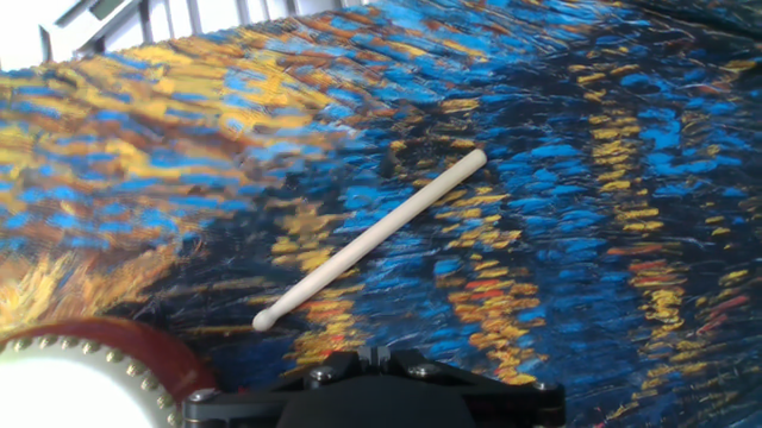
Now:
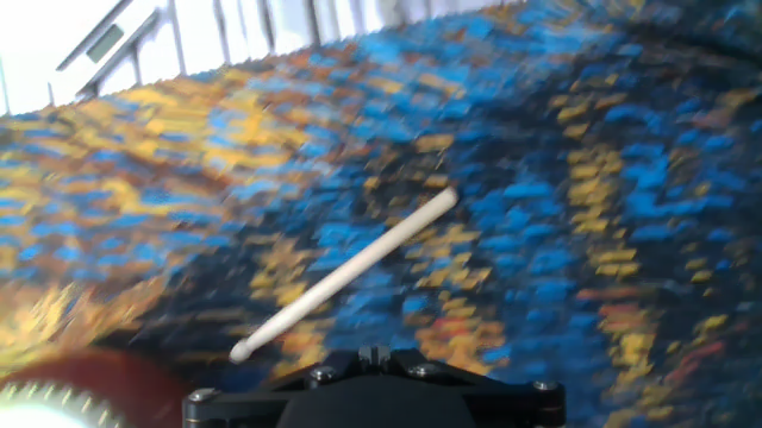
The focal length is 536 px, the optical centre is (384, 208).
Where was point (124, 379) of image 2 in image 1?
[142, 343]
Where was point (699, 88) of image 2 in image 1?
[704, 57]
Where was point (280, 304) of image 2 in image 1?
[305, 270]
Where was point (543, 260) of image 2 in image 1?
[572, 219]
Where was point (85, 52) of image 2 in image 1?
[88, 8]
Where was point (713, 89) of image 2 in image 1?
[716, 59]
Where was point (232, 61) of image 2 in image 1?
[251, 21]
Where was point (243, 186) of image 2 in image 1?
[263, 147]
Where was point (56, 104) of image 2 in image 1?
[55, 60]
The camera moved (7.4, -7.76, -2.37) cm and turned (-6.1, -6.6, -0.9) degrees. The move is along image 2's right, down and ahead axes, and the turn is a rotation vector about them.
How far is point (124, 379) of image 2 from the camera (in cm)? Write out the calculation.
Match in image 1: (142, 343)
Lens distortion: small
Without the rotation = (142, 343) rotated by (6.1, 6.6, 0.9) degrees = (215, 276)
Parallax in y = 276 - 379 = -103 px
Pixels from centre = 276 - 208 = 68 px
Depth = (focal length * move down - pixels from centre * move ahead) / parallax = (536 * (-7.76) - 68 * (-2.37)) / (-103) = (-4159.36 - (-161.16)) / (-103) = -3998.2 / (-103) = 38.8 cm
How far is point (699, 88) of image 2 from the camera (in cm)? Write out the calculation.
Match in image 1: (704, 57)
Lens distortion: small
Without the rotation = (704, 57) rotated by (6.1, 6.6, 0.9) degrees = (813, -16)
Parallax in x = 813 - 699 = 114 px
Pixels from centre = 813 - 384 = 429 px
Depth = (focal length * move right - pixels from centre * move ahead) / parallax = (536 * 7.4 - 429 * (-2.37)) / 114 = (3966.4 - (-1016.73)) / 114 = 4983.13 / 114 = 43.7 cm
